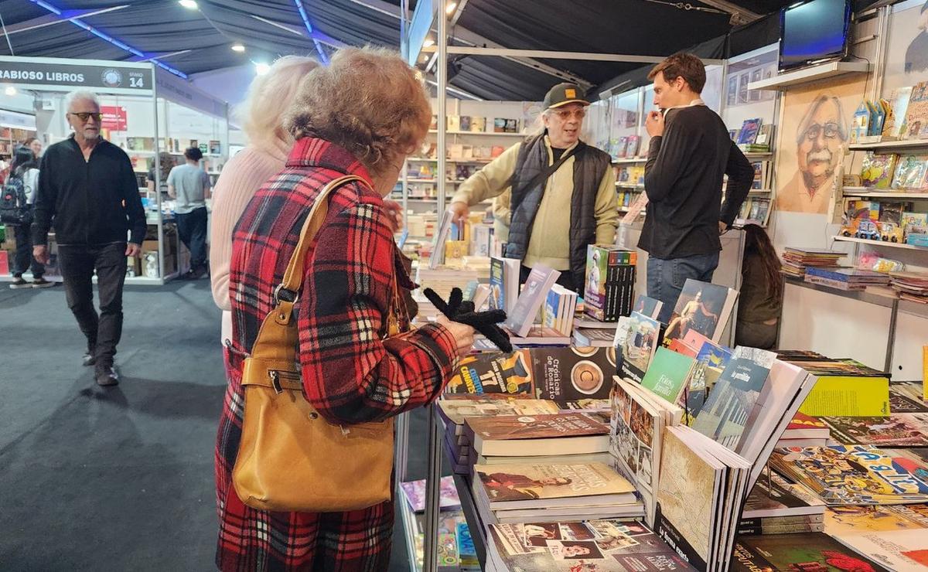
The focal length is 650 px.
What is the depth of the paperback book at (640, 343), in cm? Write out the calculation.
Endpoints: (643, 314), (625, 378)
True size ≈ 14.6 cm
Size in the image = √((643 - 625)² + (378 - 314)²) = 66 px
Distance from the camera = focal length · true size / size in the image = 650 · 14.6 / 66 = 143.8 cm
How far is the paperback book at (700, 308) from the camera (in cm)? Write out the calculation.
Endpoints: (665, 343), (737, 291)
True size ≈ 20.1 cm
Size in the image = √((737 - 665)² + (343 - 291)²) = 89 px
Distance from the camera = focal length · true size / size in the image = 650 · 20.1 / 89 = 146.8 cm
